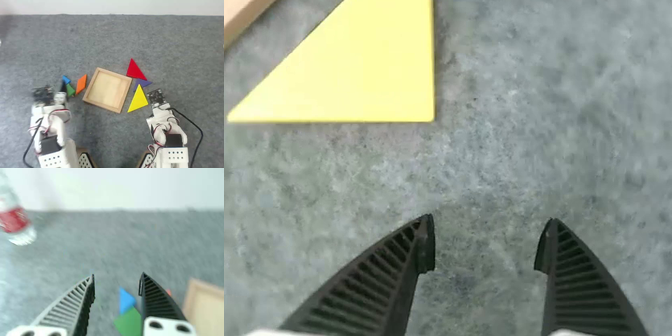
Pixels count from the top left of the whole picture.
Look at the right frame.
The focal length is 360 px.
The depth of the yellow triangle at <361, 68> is 13 centimetres.
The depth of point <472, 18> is 15 centimetres.
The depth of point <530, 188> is 14 centimetres.
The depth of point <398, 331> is 9 centimetres.
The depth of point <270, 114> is 12 centimetres.
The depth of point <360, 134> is 13 centimetres.
